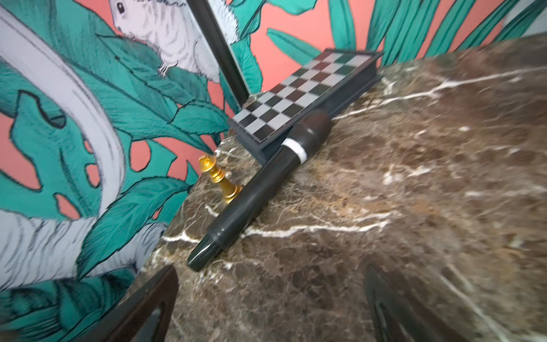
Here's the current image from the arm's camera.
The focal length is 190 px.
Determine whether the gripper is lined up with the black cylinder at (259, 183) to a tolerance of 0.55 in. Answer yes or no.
No

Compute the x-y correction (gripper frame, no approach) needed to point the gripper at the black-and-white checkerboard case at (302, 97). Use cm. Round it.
right 5, up 4

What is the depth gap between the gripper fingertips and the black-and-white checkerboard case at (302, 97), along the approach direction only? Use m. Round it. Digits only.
0.25

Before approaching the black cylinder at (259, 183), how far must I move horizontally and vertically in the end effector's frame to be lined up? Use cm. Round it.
left 1, down 3

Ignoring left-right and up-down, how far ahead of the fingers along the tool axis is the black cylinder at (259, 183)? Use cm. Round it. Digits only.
13

